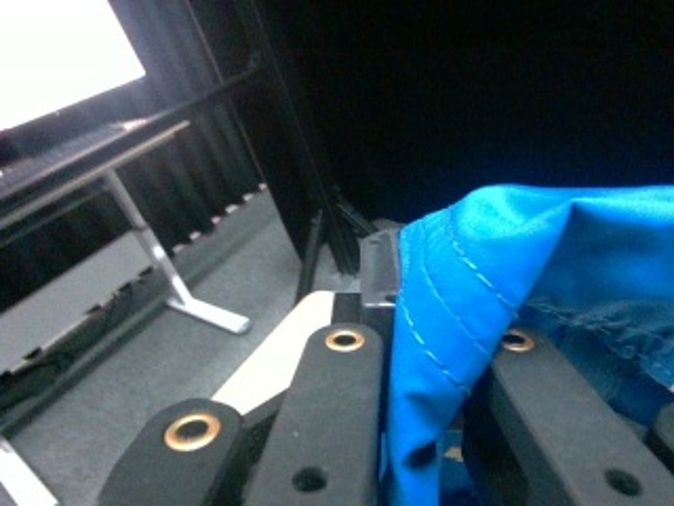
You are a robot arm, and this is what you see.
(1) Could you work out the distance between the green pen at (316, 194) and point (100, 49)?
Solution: The camera can't see the green pen from here.
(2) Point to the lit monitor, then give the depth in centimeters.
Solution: (9, 53), 125.9 cm
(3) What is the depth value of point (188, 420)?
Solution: The depth is 6.2 cm.
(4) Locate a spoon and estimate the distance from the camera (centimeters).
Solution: No spoon in view, so I can't say.
